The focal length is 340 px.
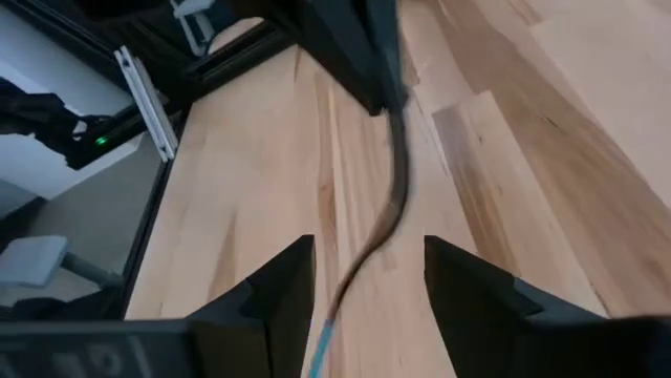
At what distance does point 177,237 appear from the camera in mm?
345

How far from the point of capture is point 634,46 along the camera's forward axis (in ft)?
0.692

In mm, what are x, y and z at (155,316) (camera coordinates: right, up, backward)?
(-163, -111, -296)

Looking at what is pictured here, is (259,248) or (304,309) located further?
(259,248)

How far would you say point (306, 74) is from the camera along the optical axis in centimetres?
39.1

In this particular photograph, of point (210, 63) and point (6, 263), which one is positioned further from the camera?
point (6, 263)

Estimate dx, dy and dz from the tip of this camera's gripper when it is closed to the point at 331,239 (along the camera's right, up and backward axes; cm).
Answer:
(-1.7, -1.8, -13.9)

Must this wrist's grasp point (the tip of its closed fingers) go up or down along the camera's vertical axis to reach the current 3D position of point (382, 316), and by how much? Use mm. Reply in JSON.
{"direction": "down", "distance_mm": 56}

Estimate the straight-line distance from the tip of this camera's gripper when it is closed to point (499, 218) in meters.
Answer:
0.119

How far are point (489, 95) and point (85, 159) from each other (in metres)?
0.634

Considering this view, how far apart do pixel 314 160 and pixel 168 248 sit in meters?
0.178

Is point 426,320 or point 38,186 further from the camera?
point 38,186

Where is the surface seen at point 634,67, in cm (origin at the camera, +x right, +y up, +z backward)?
(17.7, 7.4, -20.4)

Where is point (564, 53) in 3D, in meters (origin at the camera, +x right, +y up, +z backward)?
(0.155, 0.095, -0.234)

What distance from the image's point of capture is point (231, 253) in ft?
0.959

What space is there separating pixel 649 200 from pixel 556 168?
44mm

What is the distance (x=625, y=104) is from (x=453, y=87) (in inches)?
4.30

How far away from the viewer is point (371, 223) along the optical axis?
0.780ft

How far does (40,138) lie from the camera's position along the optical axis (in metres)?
0.534

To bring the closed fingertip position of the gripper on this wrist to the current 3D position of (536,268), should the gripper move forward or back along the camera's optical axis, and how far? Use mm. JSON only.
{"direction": "forward", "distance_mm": 65}

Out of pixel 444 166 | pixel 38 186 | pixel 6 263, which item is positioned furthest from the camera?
pixel 38 186

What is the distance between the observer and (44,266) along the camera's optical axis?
0.601 m

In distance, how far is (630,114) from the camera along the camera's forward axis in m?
0.191

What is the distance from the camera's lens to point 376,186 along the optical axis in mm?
253

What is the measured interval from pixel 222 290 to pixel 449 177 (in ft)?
0.642

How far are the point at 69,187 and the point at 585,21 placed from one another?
3.040m

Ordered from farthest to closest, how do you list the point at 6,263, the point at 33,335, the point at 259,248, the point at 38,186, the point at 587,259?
the point at 38,186, the point at 6,263, the point at 259,248, the point at 587,259, the point at 33,335
